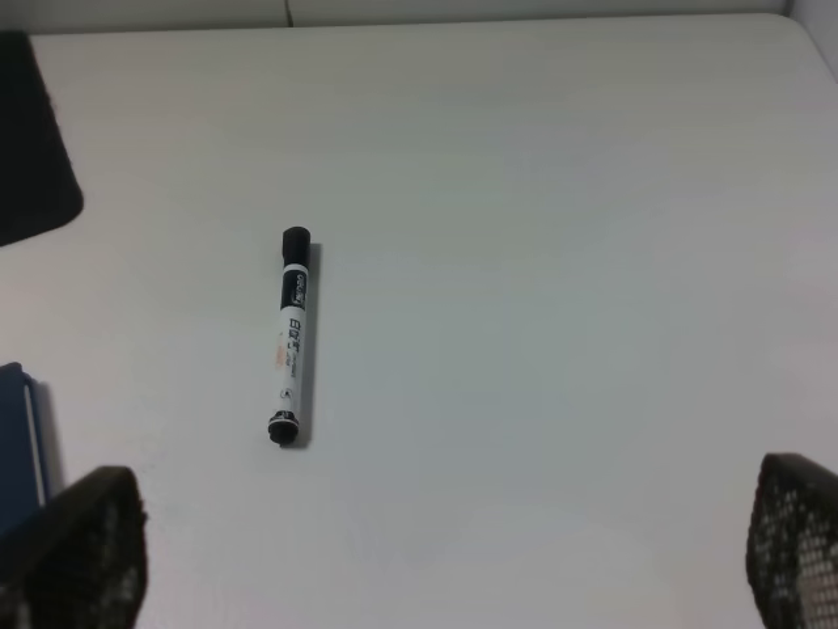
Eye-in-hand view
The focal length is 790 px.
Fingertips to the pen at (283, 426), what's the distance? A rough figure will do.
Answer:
29 centimetres.
